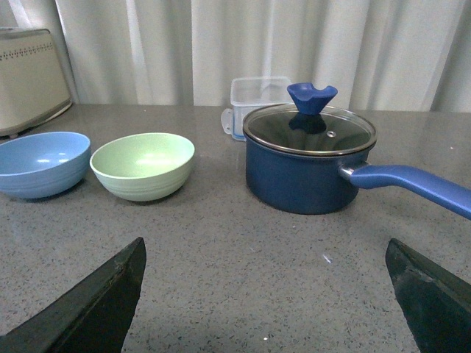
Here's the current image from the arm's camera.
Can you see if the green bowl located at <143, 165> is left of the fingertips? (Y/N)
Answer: Y
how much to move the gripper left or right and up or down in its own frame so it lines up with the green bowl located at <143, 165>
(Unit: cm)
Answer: left: 15 cm, down: 13 cm
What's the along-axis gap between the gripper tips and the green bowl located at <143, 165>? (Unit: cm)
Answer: 31 cm
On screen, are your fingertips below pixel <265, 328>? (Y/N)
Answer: N
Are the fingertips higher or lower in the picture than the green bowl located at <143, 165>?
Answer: lower
